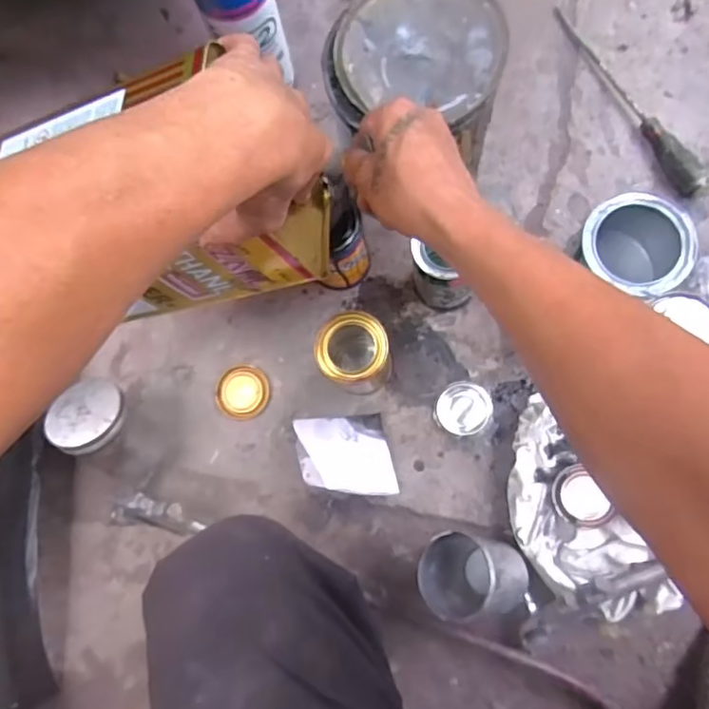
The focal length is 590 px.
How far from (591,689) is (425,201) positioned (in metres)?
0.540

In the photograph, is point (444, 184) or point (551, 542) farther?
point (551, 542)

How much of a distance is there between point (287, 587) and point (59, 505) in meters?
0.423

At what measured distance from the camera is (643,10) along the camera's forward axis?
736 mm

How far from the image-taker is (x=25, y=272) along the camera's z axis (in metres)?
0.177

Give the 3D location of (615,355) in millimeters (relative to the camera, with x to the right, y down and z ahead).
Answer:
(122, 1, 275)

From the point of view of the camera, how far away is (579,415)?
29.3 centimetres

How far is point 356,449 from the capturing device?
25.62 inches

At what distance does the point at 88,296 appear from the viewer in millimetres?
200

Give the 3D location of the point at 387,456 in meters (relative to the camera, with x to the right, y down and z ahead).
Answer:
(0.037, 0.114, 0.657)

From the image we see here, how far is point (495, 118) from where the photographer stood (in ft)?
2.419

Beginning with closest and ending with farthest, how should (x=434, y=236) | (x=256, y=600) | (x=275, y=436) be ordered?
(x=434, y=236) → (x=256, y=600) → (x=275, y=436)

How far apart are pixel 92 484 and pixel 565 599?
542mm

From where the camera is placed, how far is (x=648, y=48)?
2.391 ft

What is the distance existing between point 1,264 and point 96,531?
0.629 metres

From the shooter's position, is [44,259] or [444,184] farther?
[444,184]

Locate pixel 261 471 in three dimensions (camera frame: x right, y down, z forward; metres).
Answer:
(-0.110, 0.139, 0.698)

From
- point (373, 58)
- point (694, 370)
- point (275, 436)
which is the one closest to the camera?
point (694, 370)

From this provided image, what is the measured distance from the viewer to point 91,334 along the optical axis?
0.685 feet

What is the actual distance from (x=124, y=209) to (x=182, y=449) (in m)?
0.532

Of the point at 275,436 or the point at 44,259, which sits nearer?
the point at 44,259

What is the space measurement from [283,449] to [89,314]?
0.512 m

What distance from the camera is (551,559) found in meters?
0.622
